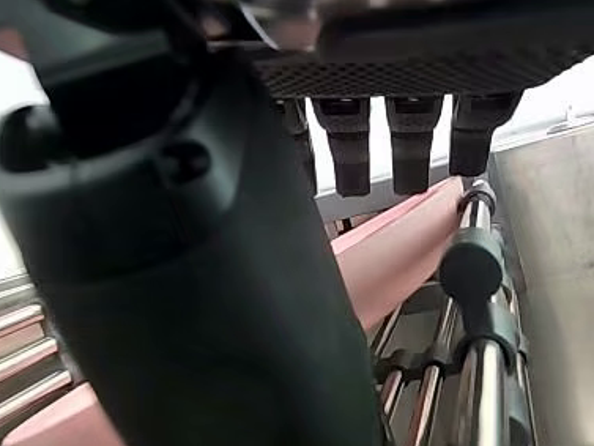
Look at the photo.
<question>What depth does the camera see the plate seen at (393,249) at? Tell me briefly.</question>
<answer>The distance between the lens and the plate seen at (393,249) is 4.9 in.</answer>
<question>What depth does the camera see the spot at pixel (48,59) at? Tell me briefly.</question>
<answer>The distance between the lens and the spot at pixel (48,59) is 2.1 in.</answer>
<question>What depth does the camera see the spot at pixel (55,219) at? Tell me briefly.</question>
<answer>The distance between the lens and the spot at pixel (55,219) is 2.0 in.</answer>
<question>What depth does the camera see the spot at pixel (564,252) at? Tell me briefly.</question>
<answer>The distance between the lens and the spot at pixel (564,252) is 9.2 in.</answer>
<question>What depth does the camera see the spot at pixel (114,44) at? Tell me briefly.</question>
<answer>The distance between the lens and the spot at pixel (114,44) is 2.0 in.</answer>
